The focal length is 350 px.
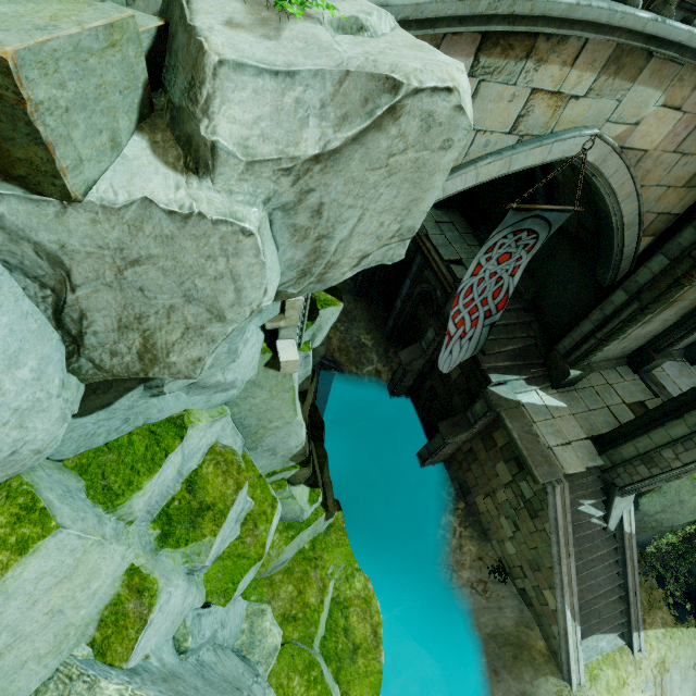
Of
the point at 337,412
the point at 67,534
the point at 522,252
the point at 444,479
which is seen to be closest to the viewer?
the point at 67,534

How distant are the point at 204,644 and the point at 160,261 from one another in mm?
6408

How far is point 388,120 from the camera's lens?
2.32m

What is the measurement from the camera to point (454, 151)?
107 inches

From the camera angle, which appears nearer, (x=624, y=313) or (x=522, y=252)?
(x=522, y=252)

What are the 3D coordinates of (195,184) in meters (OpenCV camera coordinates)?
(-1.02, -1.09, 2.33)

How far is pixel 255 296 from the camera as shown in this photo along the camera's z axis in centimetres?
287

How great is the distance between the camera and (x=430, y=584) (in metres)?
12.3

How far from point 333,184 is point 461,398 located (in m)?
11.5

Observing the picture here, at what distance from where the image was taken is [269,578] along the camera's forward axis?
892 centimetres

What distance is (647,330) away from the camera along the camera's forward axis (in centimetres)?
1160

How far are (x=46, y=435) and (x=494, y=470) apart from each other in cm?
1222

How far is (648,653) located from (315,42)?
1731 centimetres

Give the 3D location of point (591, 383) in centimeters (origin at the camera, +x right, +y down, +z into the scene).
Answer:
(860, 125, 1231)

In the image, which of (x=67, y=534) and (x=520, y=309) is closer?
(x=67, y=534)

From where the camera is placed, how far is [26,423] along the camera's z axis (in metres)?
2.58

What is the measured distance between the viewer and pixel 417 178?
2793 mm

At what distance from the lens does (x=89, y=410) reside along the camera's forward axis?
4164 mm

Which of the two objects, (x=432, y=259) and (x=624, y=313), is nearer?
(x=624, y=313)

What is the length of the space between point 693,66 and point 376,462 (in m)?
13.8

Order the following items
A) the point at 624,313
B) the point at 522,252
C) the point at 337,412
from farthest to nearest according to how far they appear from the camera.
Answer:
the point at 337,412 → the point at 624,313 → the point at 522,252

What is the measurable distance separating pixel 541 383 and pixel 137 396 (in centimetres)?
1166

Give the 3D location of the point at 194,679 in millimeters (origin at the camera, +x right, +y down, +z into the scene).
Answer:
(-2012, 4330, 4551)
